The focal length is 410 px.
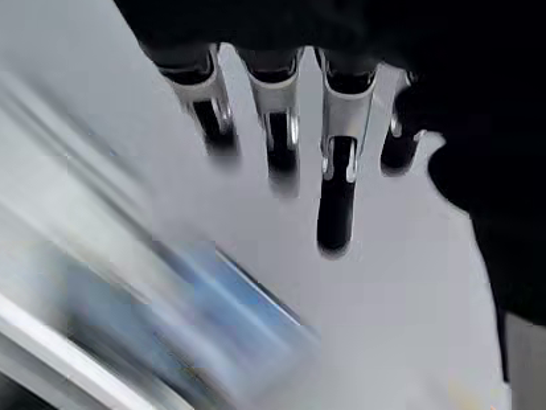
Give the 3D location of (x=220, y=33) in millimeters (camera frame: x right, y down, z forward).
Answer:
(-8, -28, 72)

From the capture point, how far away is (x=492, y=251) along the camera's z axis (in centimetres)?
6.6

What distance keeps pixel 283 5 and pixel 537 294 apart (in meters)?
0.070

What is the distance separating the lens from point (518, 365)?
10.5cm

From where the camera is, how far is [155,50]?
9.0cm

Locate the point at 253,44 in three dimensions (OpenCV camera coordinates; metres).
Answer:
(-0.003, -0.027, 0.073)

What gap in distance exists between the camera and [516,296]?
87mm

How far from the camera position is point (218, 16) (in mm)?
69

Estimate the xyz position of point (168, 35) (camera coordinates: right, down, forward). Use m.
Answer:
(-0.017, -0.028, 0.076)

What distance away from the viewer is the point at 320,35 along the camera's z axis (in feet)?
0.216

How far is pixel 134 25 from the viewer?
0.079 meters

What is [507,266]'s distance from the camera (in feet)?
0.211

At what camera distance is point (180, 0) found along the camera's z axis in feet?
0.226
